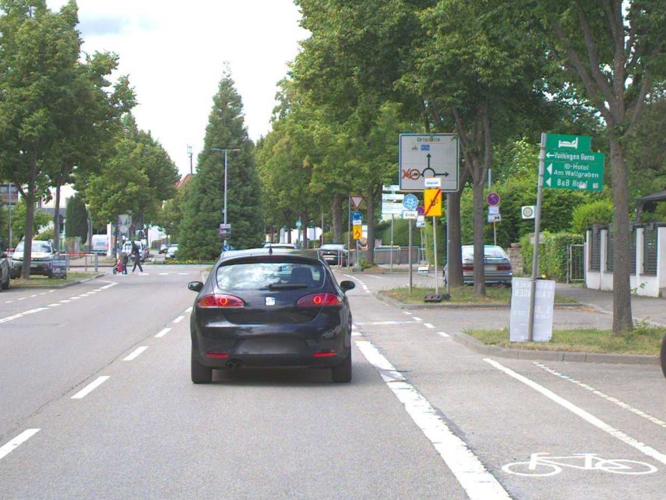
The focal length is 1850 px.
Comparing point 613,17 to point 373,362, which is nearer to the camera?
point 373,362

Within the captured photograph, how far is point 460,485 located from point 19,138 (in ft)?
184

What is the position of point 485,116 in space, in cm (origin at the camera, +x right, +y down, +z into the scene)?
(361, -315, 4394)

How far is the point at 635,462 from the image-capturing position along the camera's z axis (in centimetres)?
1276

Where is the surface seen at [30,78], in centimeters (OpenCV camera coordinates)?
(-1126, -632, 6885)

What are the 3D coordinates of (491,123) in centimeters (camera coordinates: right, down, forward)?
(395, -313, 4611)

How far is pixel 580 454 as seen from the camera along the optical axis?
523 inches

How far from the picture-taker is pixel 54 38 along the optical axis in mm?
67598

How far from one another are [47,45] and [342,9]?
86.0 feet

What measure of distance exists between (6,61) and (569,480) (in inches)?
2331

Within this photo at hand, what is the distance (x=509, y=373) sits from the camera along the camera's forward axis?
2136cm

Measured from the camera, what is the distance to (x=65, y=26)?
67.6 metres

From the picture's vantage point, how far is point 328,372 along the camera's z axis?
19209 millimetres

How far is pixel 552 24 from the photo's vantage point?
85.2 ft

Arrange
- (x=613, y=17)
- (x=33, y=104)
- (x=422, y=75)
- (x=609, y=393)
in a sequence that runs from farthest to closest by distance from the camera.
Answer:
(x=33, y=104), (x=422, y=75), (x=613, y=17), (x=609, y=393)

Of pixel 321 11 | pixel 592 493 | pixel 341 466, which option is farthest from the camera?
pixel 321 11

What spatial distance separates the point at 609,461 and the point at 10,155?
5560 cm

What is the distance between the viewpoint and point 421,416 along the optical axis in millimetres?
16219

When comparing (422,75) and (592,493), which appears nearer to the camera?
(592,493)

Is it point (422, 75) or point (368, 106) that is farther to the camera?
point (368, 106)

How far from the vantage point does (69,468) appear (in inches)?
493

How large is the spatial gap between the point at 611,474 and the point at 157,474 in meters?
2.98

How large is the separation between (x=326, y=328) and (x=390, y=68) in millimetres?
24910
